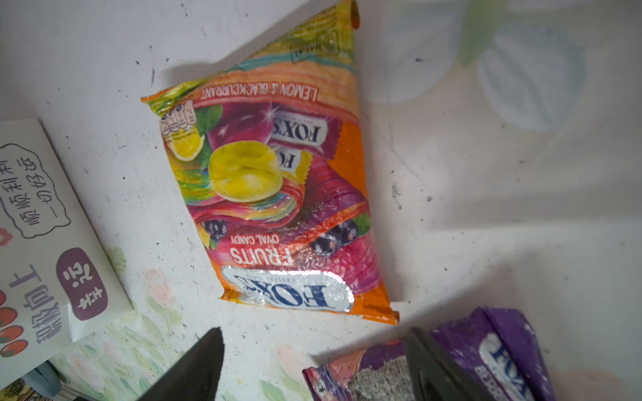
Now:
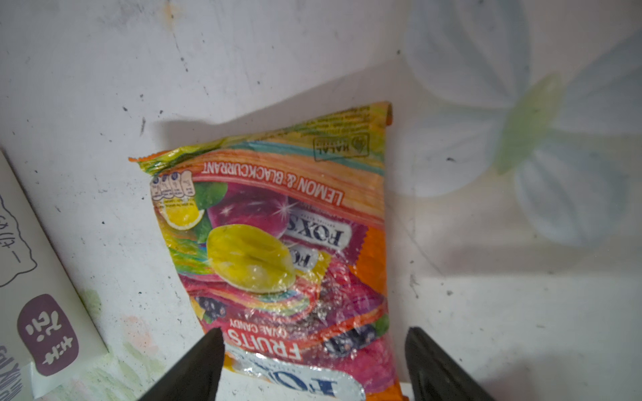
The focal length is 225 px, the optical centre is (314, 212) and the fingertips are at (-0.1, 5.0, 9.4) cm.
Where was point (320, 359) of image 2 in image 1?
[309, 261]
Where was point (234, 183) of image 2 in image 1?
[228, 103]
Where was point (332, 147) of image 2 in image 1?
[306, 48]
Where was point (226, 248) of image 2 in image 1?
[224, 167]
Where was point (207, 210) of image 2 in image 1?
[207, 135]
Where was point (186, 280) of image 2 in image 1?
[193, 209]
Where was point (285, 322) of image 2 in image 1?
[276, 227]
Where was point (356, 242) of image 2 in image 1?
[332, 136]
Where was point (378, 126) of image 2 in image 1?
[344, 22]
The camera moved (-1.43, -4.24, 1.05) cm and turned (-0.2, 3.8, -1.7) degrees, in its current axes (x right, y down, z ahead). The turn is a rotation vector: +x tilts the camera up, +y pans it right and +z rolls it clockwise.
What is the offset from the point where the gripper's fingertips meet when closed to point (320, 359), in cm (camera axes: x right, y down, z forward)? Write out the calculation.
Match in image 1: (309, 261)
Lens distortion: small
Corrected for the turn = (309, 261) rotated by (0.2, -3.8, 1.7) degrees = (293, 260)
Parallax in y = 260 − 359 = -99 px
Pixels from centre = 260 − 212 = 48 px
Depth = (focal length × move down − pixels from centre × move ahead) / parallax = (225 × (-4.24) − 48 × 1.05) / (-99) = (-954 − 50.4) / (-99) = -1004.4 / (-99) = 10.1 cm
Right of the camera ≈ 0.3 cm
Down from the camera ≈ 6.2 cm
Offset = (right, down, depth) − fingertips = (0.3, 6.2, 10.1) − (-0.1, 5.0, 9.4) = (0.4, 1.2, 0.7) cm
Between the fingers? maybe
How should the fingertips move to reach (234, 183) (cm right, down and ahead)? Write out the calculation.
Match in image 1: (228, 103)
Lens distortion: small
Corrected for the turn = (228, 103) rotated by (0.2, -3.8, 1.7) degrees = (214, 96)
Parallax in y = 96 − 183 = -87 px
Pixels from centre = 96 − 212 = -116 px
Depth = (focal length × move down − pixels from centre × move ahead) / parallax = (225 × (-4.24) − (-116) × 1.05) / (-87) = (-954 − (-121.8)) / (-87) = -832.2 / (-87) = 9.6 cm
Right of the camera = (x − centre x) × depth / focal length = (234 − 314) × 9.6 / 225 = -3.4 cm
Down from the camera = (y − centre y) × depth / focal length = (183 − 212) × 9.6 / 225 = -1.2 cm
Offset = (right, down, depth) − fingertips = (-3.4, -1.2, 9.6) − (-0.1, 5.0, 9.4) = (-3.3, -6.2, 0.2) cm
Between the fingers? no
